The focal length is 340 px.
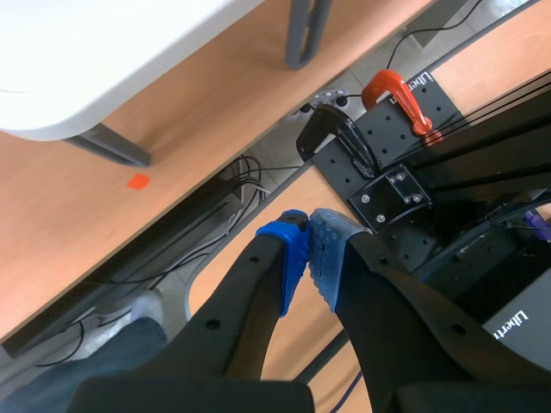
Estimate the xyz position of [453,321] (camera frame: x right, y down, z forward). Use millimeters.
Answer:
(35, 22, 67)

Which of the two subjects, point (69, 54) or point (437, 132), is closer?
point (69, 54)

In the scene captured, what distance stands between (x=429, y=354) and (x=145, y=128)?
1.424 ft

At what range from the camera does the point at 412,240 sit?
415 millimetres

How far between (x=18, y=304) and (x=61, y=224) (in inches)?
4.38

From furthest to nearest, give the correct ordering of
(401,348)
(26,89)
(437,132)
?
(437,132) → (26,89) → (401,348)

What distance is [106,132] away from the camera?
28.7cm

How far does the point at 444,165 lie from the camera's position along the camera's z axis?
304mm

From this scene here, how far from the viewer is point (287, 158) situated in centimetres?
107.2

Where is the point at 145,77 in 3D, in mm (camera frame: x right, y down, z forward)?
(-89, -92, 226)

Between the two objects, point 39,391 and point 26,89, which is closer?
point 26,89

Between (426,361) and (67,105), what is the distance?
0.233m

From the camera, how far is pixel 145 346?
3.070ft

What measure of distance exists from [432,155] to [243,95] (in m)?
0.243

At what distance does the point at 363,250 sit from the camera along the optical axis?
0.309 feet

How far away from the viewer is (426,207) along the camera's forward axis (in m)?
0.406

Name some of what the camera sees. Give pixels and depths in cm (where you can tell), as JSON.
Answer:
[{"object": "orange clamp", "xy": [398, 96], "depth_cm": 41.4}, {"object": "table leg", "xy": [306, 33]}]

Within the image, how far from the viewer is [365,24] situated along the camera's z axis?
445mm
